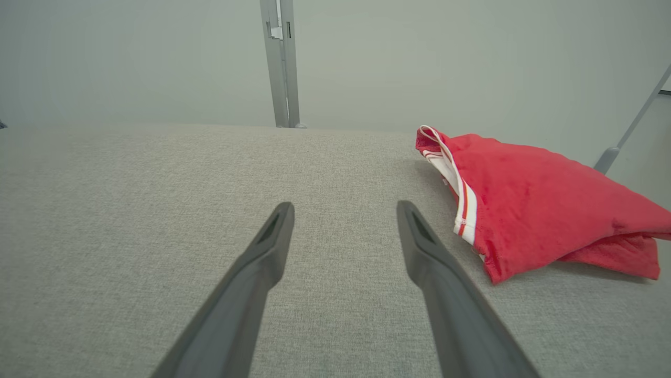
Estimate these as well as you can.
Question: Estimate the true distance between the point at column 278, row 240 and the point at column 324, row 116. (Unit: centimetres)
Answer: Estimated: 65.7 cm.

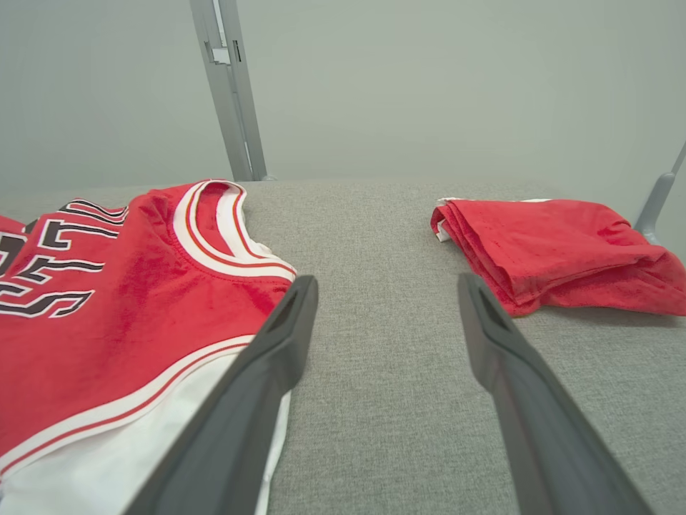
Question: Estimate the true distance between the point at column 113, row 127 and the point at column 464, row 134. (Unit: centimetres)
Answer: Estimated: 66.7 cm.

